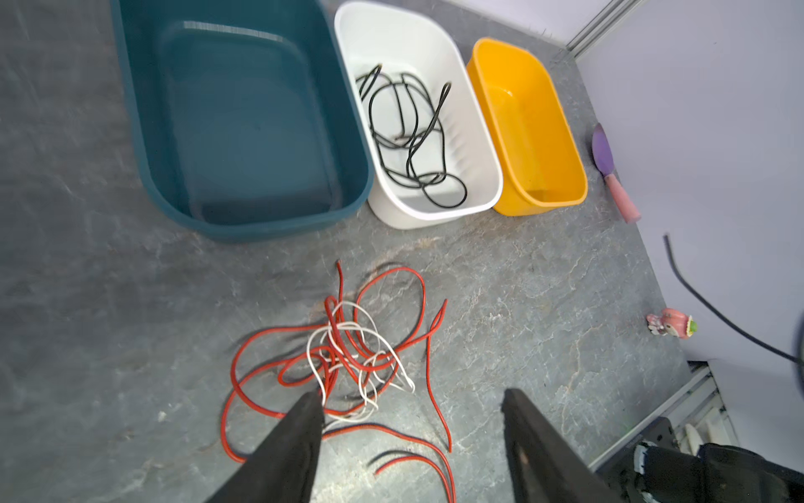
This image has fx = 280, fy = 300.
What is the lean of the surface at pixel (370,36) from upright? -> 15°.
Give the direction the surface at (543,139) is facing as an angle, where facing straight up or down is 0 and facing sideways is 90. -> 82°.
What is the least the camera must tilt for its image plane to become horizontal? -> 30°.
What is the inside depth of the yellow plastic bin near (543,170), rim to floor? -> 0.064 m.
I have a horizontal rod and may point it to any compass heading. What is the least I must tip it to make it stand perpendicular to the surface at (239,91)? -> 88°.
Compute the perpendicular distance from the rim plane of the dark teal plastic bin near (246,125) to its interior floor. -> 0.063 m.
